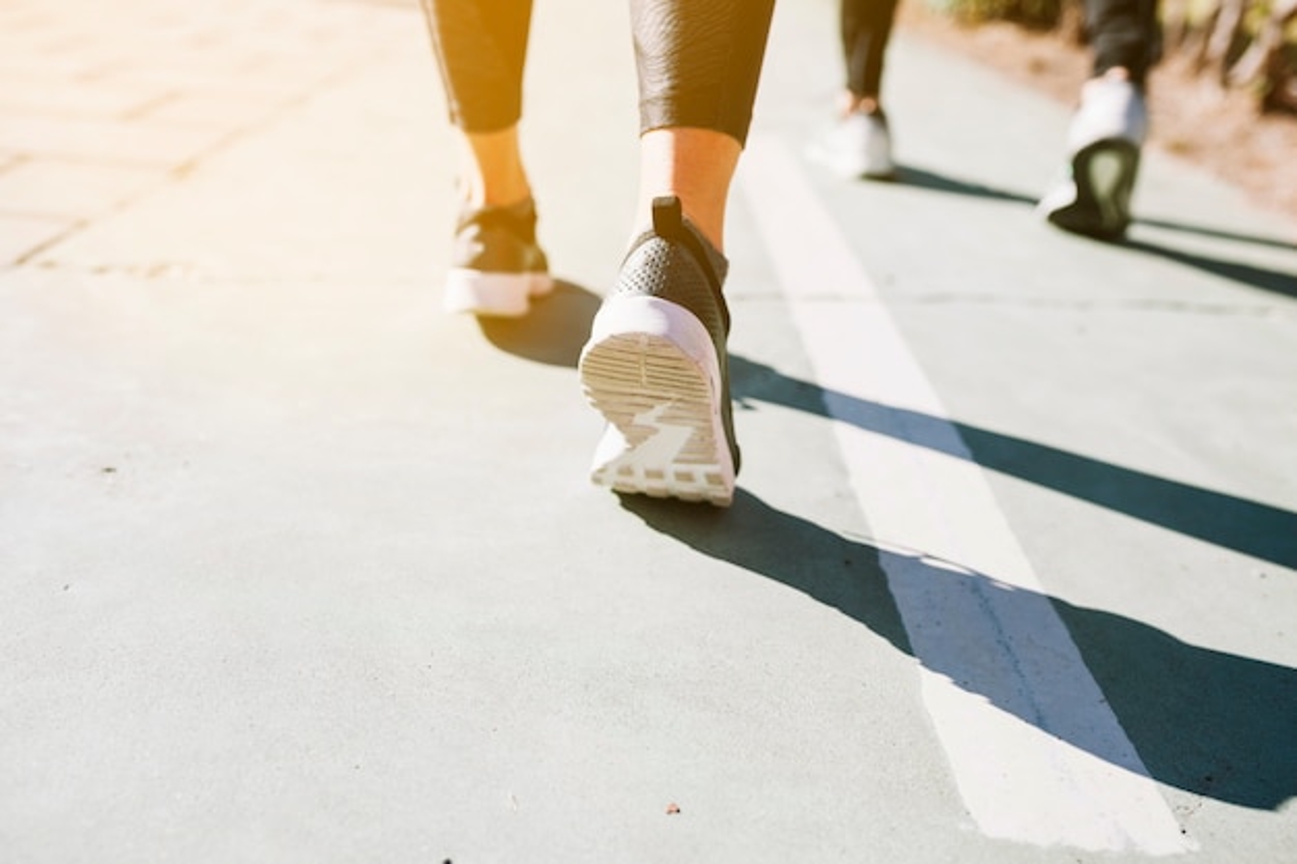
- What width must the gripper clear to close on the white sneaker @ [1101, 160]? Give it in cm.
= 8
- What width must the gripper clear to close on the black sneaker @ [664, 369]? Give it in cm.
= 11
